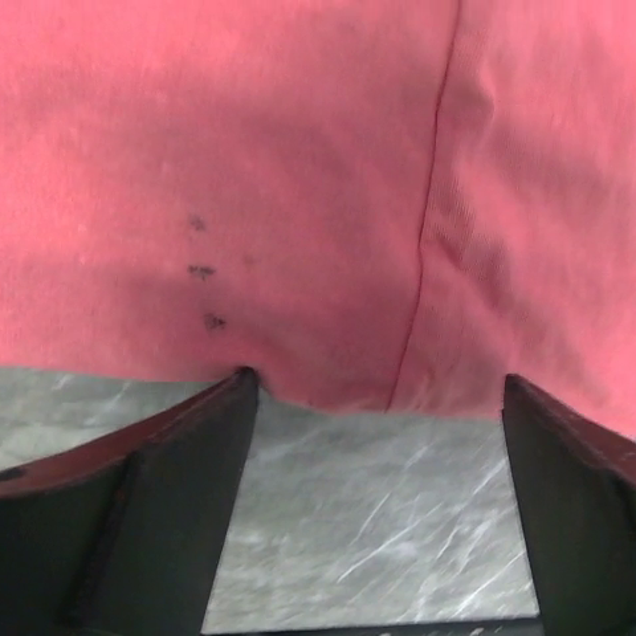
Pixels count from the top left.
What's the camera's distance to the red cloth located at (379, 204)?
A: 13.8 centimetres
B: 8.1 centimetres
=> A
How far left or right of the fingertips is the red cloth located at (379, 204)?
=> 0.1 centimetres right.
